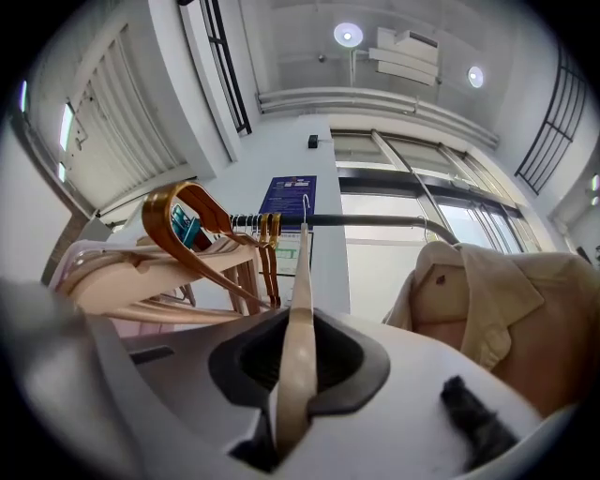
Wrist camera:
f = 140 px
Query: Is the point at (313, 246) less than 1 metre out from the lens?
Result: yes
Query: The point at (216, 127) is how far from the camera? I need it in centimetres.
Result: 101.5 centimetres.
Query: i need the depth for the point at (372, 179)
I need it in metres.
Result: I'd say 1.274 metres.
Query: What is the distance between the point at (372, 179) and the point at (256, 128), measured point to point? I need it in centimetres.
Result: About 215.5 centimetres, straight-line.
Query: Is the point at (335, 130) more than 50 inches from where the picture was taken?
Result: yes
